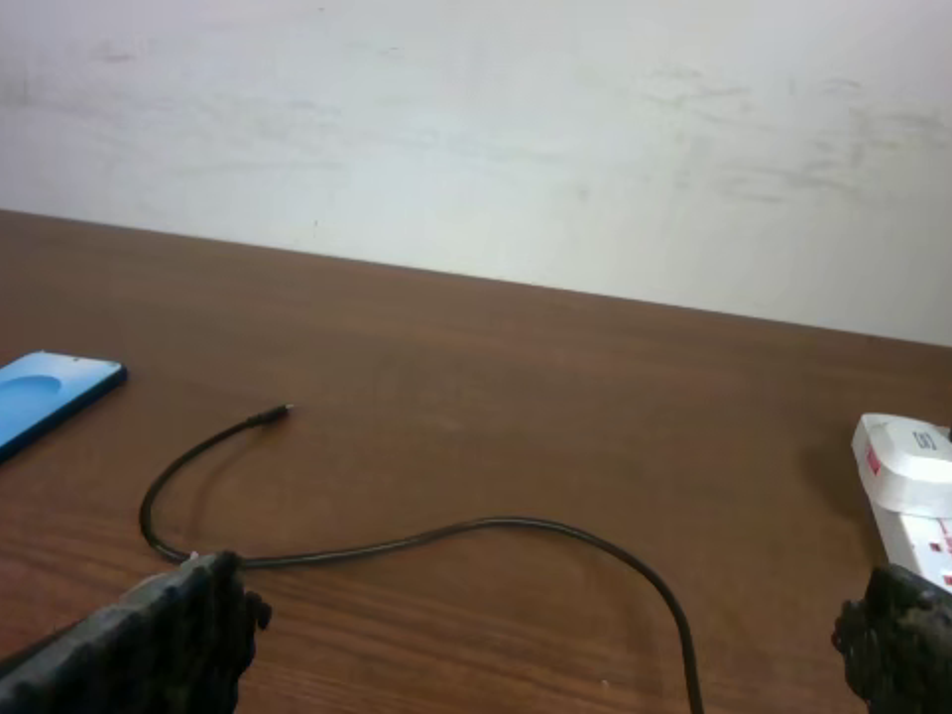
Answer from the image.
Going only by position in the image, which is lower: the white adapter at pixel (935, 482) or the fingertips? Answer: the fingertips
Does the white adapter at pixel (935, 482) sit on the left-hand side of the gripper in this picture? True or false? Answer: false
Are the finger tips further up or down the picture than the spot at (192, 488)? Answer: down
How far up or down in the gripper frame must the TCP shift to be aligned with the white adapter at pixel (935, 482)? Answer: 0.127 m down
